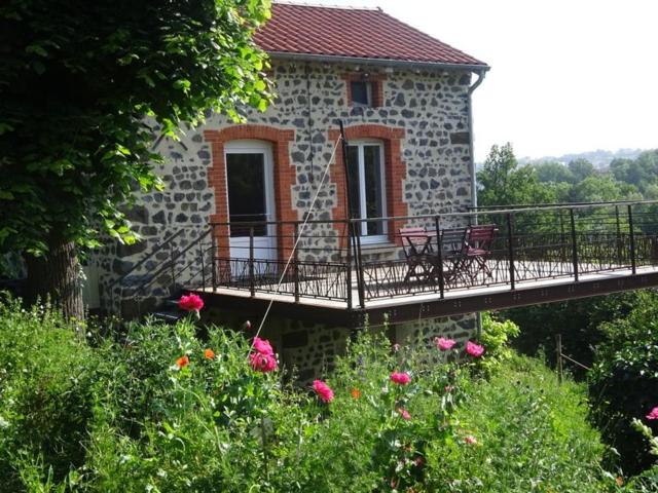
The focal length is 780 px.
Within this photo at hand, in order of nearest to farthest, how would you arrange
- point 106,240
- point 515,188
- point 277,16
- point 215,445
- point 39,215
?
point 215,445, point 39,215, point 106,240, point 277,16, point 515,188

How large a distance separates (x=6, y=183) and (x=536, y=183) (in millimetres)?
31592

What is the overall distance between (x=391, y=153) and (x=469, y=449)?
33.0 feet

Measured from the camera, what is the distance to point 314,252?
41.5 feet

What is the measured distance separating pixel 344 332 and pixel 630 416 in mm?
6586

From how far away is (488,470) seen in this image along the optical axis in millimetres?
3584

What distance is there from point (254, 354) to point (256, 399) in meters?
0.35

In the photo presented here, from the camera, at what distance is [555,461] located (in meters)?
3.70

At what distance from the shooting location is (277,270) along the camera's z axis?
1209 cm

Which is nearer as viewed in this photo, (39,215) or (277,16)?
(39,215)

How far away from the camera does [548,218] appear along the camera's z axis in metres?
29.4

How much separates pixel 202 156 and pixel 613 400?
7294mm

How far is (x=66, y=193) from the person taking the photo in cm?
751

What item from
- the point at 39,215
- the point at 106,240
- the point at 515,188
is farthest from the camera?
the point at 515,188

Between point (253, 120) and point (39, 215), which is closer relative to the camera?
point (39, 215)

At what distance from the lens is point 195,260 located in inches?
461

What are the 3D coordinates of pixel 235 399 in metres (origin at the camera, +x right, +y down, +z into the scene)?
(-0.47, 0.77, 3.95)

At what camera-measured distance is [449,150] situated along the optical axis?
559 inches

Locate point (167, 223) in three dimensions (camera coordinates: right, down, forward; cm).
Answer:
(-237, -34, 1145)

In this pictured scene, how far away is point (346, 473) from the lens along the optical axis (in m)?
3.56

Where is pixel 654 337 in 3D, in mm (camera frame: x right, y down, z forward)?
(2856, 799, 6871)

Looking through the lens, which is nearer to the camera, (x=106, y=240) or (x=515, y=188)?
(x=106, y=240)

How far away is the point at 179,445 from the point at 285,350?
26.0ft
